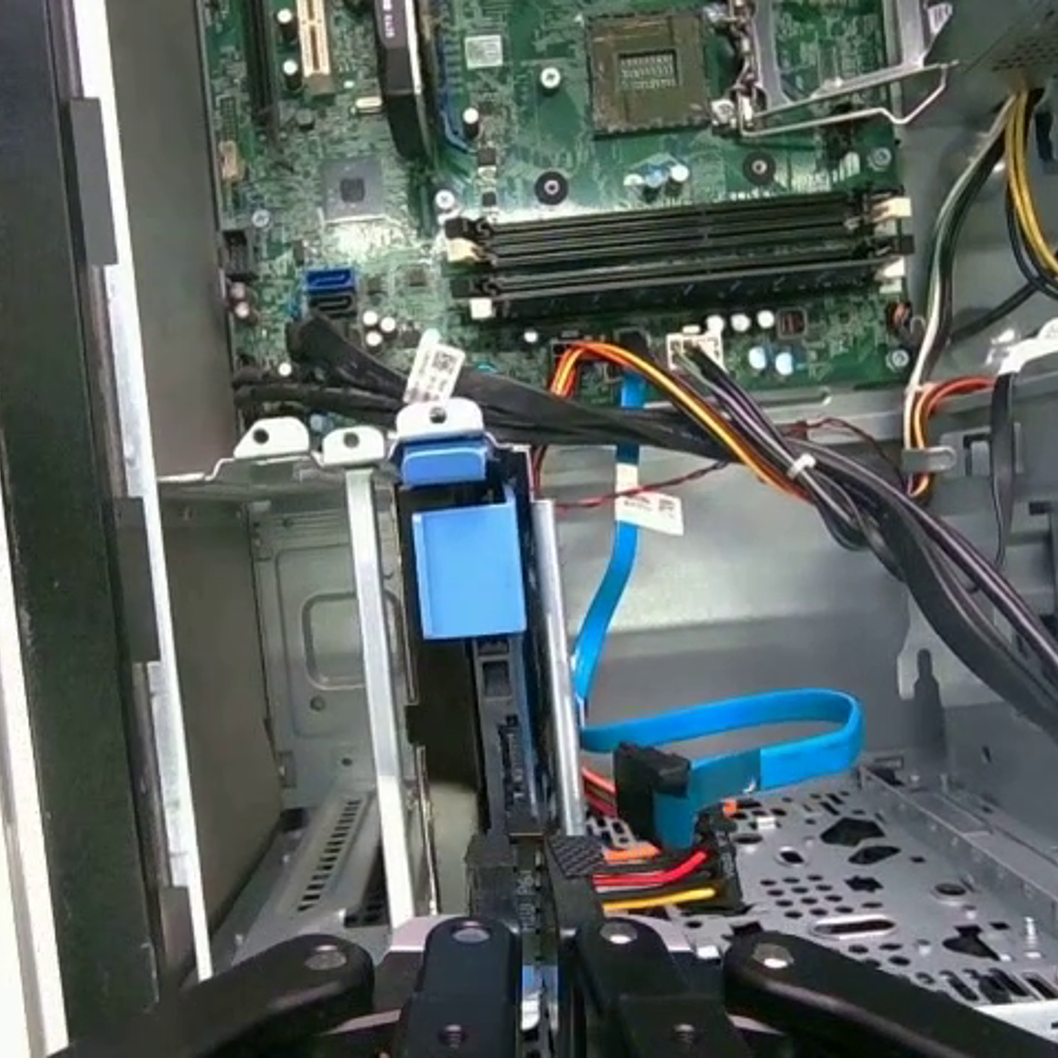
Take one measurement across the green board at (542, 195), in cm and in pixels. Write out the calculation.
True span ≈ 20.8 cm
Edge pixels: (221, 195), (796, 195)
Apparent span = 796 - 221 = 575 px
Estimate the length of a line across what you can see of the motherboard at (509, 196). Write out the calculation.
True span ≈ 24.2 cm
Edge pixels: (219, 196), (900, 196)
Apparent span = 900 - 219 = 681 px
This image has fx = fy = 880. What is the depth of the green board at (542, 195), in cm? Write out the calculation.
Depth = focal length · true span / apparent span = 880 · 20.8 / 575 = 31.8 cm
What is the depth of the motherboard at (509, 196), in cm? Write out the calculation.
Depth = focal length · true span / apparent span = 880 · 24.2 / 681 = 31.3 cm
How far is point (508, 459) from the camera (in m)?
0.187
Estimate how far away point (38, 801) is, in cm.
16.4
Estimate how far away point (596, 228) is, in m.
0.308
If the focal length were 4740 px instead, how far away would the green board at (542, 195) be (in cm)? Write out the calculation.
Depth = focal length · true span / apparent span = 4740 · 20.8 / 575 = 171.5 cm
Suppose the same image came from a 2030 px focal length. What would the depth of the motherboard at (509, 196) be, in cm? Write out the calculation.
Depth = focal length · true span / apparent span = 2030 · 24.2 / 681 = 72.1 cm
